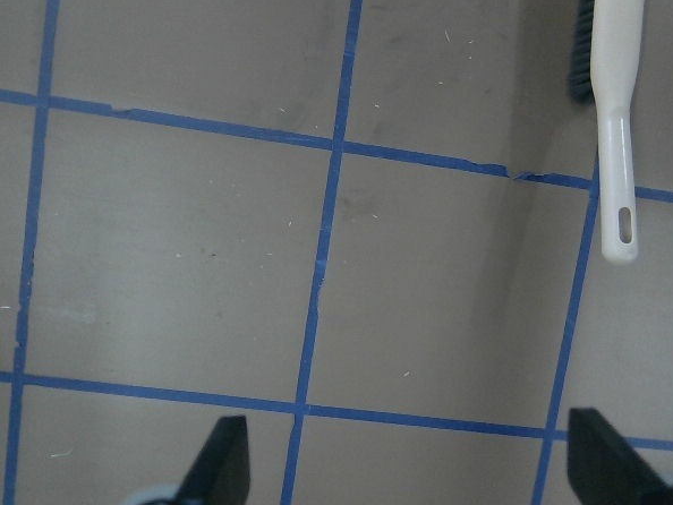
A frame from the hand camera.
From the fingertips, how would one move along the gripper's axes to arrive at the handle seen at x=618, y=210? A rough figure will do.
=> Right: 176 mm; up: 52 mm; forward: 242 mm.
